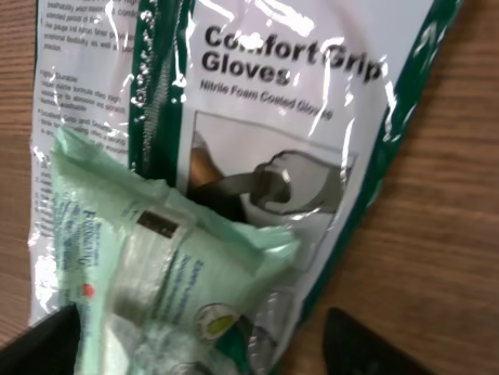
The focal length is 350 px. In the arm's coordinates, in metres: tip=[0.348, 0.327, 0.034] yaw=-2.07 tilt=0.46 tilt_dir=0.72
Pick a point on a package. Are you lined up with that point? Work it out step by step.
Package: at (244, 98)
Going straight down, the gripper lands at: (200, 322)
Gap right in the image ≈ 0.000 m
Gap up in the image ≈ 0.058 m
Image right, in the arm's axes = (cos(yaw), sin(yaw)) = (cos(-2.07), sin(-2.07)) = (-0.479, -0.878)
Image up, in the arm's axes = (-sin(yaw), cos(yaw)) = (0.878, -0.479)
Move = gap right × image right + gap up × image up = 0.000 × (-0.479, -0.878) + 0.058 × (0.878, -0.479) = (0.051, -0.028) m
New position = tip + move = (0.348, 0.327) + (0.051, -0.028) = (0.399, 0.299) m
Distance to move = √(0.051² + (-0.028)²) = 0.058 m
Lined up (within 0.02 m)? 0.058 ≥ 0.02, so no
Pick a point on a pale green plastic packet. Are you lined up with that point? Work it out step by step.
Pale green plastic packet: at (167, 271)
Going straight down, the gripper lands at: (200, 322)
Gap right in the image ≈ -0.007 m
Gap up in the image ≈ 0.015 m
Image right, in the arm's axes = (cos(yaw), sin(yaw)) = (cos(-2.07), sin(-2.07)) = (-0.479, -0.878)
Image up, in the arm's axes = (-sin(yaw), cos(yaw)) = (0.878, -0.479)
Move = gap right × image right + gap up × image up = -0.007 × (-0.479, -0.878) + 0.015 × (0.878, -0.479) = (0.017, -0.001) m
New position = tip + move = (0.348, 0.327) + (0.017, -0.001) = (0.365, 0.326) m
Distance to move = √(0.017² + (-0.001)²) = 0.017 m
Lined up (within 0.02 m)? 0.017 < 0.02, so yes
